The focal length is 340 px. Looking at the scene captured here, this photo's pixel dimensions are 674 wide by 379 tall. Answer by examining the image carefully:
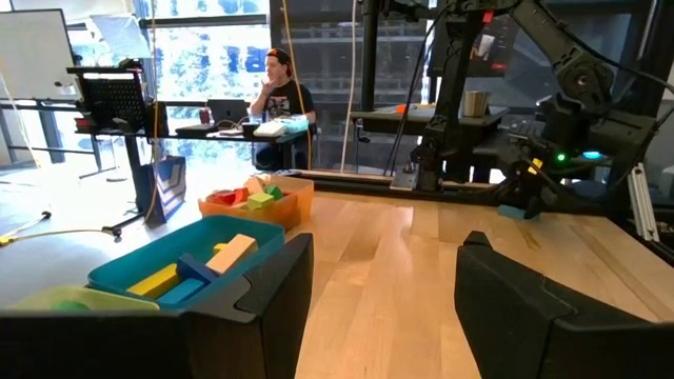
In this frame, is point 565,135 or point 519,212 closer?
point 565,135

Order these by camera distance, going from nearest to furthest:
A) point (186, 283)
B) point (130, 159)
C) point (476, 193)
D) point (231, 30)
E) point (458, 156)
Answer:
point (186, 283)
point (476, 193)
point (458, 156)
point (130, 159)
point (231, 30)

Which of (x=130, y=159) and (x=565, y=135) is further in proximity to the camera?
(x=130, y=159)

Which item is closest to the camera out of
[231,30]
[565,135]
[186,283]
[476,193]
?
[186,283]

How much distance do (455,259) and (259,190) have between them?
1.646ft

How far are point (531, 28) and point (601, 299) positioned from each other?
0.424m

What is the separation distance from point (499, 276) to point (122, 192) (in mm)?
4011

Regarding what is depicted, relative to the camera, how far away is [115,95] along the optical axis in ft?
7.105

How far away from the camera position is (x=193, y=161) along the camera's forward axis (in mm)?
3531

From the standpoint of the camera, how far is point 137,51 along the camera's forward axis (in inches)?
121.58

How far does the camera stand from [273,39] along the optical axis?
135.96 inches

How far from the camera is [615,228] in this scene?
60.7 centimetres

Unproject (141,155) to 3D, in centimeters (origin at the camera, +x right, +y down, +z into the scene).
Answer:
(-163.9, -31.2, 279.7)

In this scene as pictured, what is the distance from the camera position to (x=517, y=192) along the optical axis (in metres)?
0.677

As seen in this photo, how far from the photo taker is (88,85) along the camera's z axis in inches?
86.53

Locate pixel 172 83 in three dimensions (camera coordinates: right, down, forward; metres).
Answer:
(-1.814, -1.183, 3.660)

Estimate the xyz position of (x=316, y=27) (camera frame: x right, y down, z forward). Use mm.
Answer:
(-234, -1639, 3367)

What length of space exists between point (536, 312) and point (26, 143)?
16.396ft

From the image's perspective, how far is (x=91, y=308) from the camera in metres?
0.312

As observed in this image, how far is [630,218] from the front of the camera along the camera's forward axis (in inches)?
25.24

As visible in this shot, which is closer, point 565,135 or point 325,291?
point 325,291

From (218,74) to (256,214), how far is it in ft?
11.622

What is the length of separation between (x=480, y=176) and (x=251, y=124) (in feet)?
5.155
